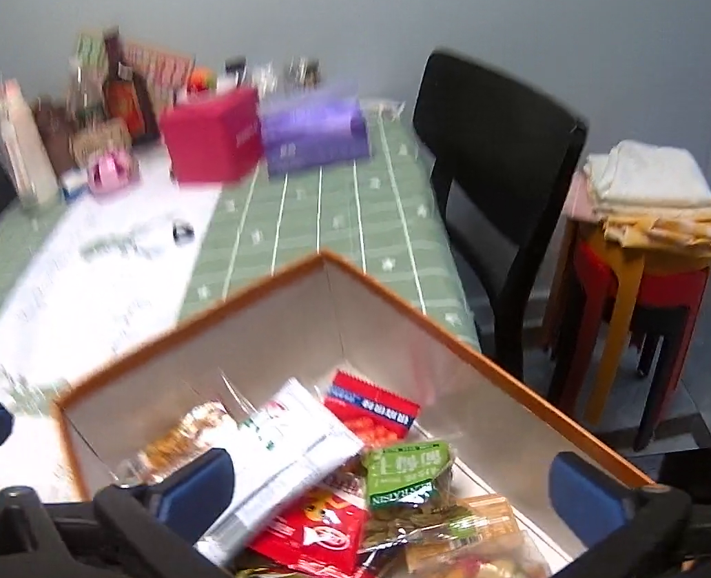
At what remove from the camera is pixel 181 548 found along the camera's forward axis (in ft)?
0.219

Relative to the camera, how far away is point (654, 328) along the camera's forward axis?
876 mm

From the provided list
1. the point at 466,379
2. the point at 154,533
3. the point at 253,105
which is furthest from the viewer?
the point at 253,105

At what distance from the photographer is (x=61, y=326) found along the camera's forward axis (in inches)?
20.93

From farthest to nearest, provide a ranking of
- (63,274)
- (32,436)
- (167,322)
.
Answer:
(63,274), (167,322), (32,436)

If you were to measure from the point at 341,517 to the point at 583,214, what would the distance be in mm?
757

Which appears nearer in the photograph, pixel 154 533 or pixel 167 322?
pixel 154 533

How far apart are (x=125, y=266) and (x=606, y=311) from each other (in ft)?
2.683

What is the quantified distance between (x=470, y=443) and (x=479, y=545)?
74 millimetres

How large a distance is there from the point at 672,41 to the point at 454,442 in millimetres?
1058

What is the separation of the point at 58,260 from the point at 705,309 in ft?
5.698

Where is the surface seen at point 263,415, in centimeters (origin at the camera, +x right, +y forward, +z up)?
(-5.7, 30.7, -7.7)

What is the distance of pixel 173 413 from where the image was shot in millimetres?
335

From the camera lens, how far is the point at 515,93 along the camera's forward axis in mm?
610

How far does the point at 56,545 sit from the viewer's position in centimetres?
6.2

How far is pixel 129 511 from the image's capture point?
7.7 cm

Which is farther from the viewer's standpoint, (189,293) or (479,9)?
(479,9)

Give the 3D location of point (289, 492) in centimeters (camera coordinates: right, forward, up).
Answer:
(-3.9, 27.2, -11.3)

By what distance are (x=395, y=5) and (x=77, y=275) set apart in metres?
0.716

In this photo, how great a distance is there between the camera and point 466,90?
27.65 inches

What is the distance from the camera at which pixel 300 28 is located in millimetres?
888

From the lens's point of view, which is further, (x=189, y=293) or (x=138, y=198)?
(x=138, y=198)

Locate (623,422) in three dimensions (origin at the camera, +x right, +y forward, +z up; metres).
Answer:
(0.676, 1.146, -0.331)
